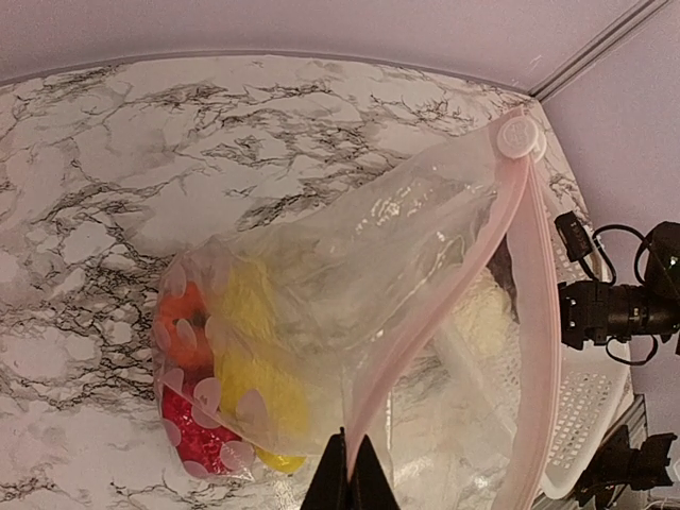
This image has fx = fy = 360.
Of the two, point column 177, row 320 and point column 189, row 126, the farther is point column 189, row 126.
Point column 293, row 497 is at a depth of 29.6 centimetres.
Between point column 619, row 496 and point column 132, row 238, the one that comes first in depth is point column 132, row 238.
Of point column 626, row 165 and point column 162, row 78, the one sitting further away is point column 626, row 165.
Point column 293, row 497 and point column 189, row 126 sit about 41.1 centimetres from each other.
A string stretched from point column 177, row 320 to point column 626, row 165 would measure 80.1 centimetres.
